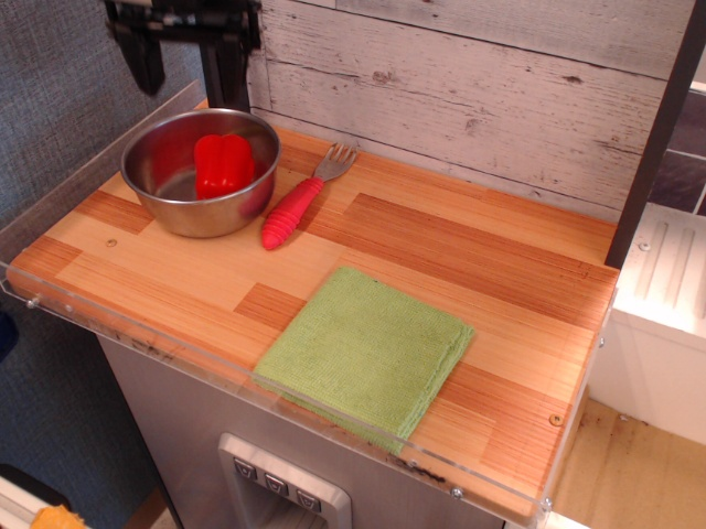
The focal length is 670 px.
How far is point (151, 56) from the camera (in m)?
0.45
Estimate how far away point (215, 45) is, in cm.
42.5
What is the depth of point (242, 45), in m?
0.43
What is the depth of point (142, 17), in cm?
43.7
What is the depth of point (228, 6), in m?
0.41
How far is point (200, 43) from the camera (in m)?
0.43
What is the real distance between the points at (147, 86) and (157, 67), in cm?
1.8
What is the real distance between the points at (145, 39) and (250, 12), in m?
0.08
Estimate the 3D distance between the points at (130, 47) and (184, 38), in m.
0.04
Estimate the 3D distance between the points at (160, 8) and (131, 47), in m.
0.04
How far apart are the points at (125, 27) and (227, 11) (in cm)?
6.8
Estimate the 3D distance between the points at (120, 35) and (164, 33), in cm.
2.7
